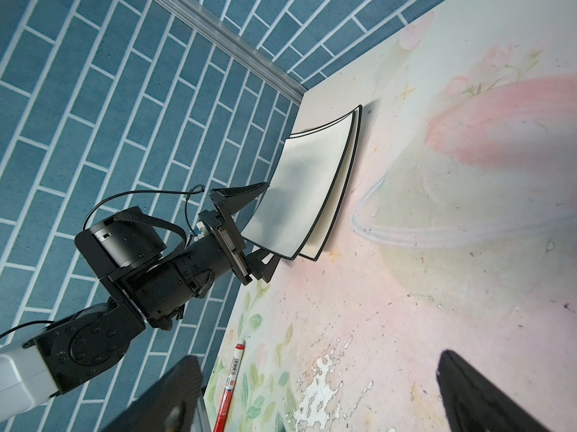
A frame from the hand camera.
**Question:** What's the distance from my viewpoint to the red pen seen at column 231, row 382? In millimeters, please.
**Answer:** 446 millimeters

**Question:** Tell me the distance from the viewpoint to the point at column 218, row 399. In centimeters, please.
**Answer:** 48.6 centimeters

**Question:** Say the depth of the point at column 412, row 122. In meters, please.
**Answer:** 0.283 meters

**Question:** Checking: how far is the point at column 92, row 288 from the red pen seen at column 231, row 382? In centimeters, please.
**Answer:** 31.2 centimeters

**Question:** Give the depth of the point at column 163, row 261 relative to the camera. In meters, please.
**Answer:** 0.302 meters

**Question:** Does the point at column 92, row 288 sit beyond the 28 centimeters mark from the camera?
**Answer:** yes

